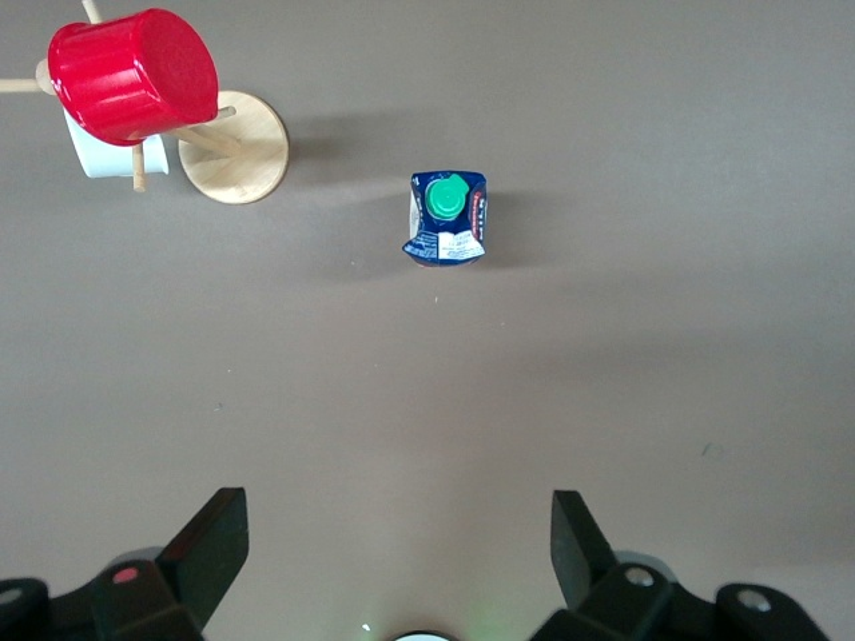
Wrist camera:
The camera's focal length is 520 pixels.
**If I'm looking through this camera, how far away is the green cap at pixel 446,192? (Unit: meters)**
approx. 0.418 m

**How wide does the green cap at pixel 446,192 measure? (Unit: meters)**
approx. 0.031 m

